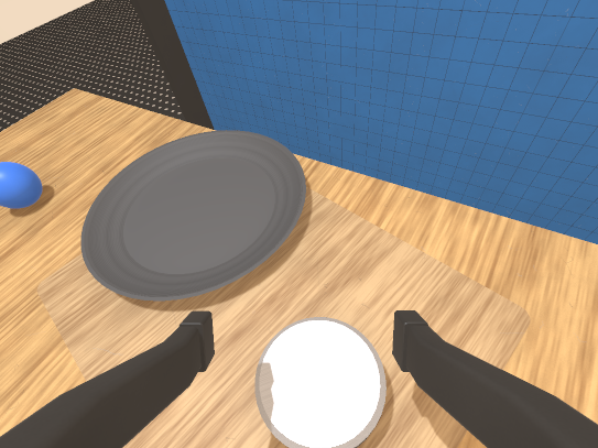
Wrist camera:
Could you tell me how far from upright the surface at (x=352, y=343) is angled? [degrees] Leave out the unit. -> 90
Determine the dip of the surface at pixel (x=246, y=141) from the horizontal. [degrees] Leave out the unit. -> 28
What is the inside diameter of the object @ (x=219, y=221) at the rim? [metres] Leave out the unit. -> 0.237
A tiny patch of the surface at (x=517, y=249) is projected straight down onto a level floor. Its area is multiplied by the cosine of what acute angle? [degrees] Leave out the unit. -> 0
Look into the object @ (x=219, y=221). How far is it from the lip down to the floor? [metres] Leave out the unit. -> 0.015
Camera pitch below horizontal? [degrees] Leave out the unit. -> 49
